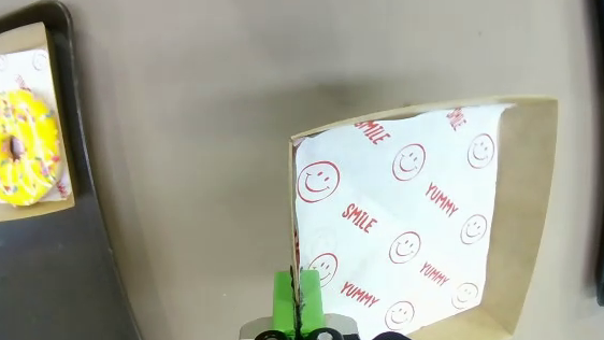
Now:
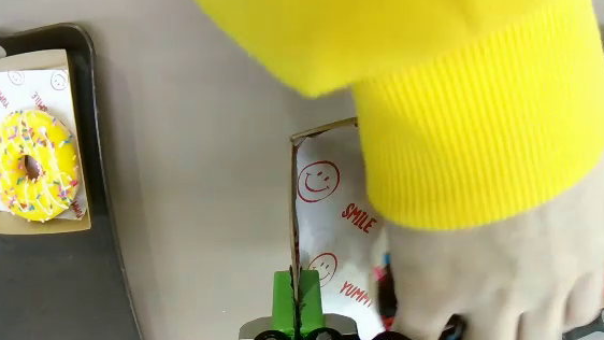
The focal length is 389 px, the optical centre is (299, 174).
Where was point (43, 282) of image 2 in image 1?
[35, 277]
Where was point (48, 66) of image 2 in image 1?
[30, 46]
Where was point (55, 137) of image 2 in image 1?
[35, 111]
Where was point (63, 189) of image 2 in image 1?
[45, 166]
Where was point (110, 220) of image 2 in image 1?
[95, 199]
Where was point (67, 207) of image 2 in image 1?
[50, 185]
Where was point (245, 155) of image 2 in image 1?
[232, 117]
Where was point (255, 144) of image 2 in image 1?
[241, 104]
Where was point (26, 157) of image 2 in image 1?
[11, 140]
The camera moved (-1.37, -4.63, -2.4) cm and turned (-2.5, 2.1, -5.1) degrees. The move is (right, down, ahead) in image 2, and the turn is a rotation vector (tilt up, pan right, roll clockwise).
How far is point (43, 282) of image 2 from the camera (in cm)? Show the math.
Match in image 1: (35, 277)
Lens distortion: too large to triangulate
Depth by eye: about 32.1 cm
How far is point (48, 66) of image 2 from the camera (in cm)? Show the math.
Match in image 1: (30, 46)
Lens distortion: too large to triangulate
Depth by eye: about 25.7 cm
